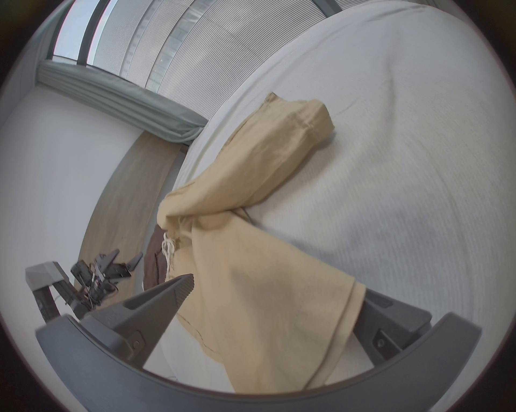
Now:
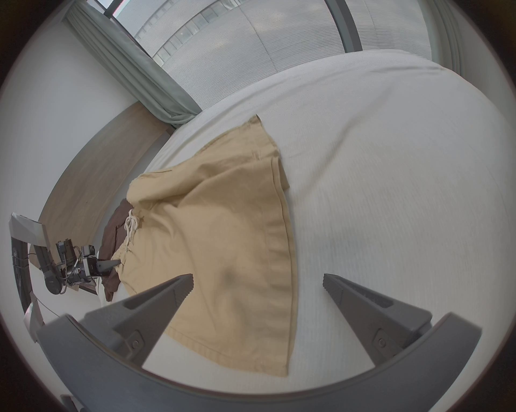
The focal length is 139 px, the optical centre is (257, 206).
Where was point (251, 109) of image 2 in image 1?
[262, 92]
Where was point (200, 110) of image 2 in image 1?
[206, 120]
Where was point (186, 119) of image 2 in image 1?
[196, 133]
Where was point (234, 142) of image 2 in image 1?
[258, 126]
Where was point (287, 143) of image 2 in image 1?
[327, 100]
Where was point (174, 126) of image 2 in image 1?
[186, 144]
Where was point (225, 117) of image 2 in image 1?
[236, 112]
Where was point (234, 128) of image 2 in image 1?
[251, 115]
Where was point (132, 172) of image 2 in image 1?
[159, 197]
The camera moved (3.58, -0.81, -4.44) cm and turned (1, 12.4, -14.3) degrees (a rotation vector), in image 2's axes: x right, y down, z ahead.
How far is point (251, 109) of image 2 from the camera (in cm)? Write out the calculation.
Same point in image 1: (262, 92)
Lens distortion: too large to triangulate
Estimated depth: about 36.2 cm
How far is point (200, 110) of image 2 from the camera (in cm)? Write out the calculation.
Same point in image 1: (206, 120)
Lens distortion: too large to triangulate
Estimated depth: about 103.1 cm
